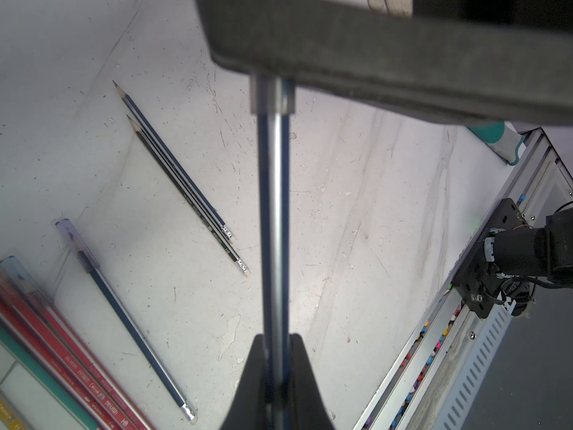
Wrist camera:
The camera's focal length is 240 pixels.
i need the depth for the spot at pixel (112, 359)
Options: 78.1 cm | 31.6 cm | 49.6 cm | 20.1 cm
20.1 cm
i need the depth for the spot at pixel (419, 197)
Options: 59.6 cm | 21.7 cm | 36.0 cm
36.0 cm
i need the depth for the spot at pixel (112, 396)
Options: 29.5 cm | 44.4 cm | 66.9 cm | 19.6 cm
19.6 cm
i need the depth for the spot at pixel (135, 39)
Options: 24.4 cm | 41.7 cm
24.4 cm
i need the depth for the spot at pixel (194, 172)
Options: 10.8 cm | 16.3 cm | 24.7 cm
24.7 cm
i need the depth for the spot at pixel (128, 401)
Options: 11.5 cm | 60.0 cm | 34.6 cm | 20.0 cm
20.0 cm
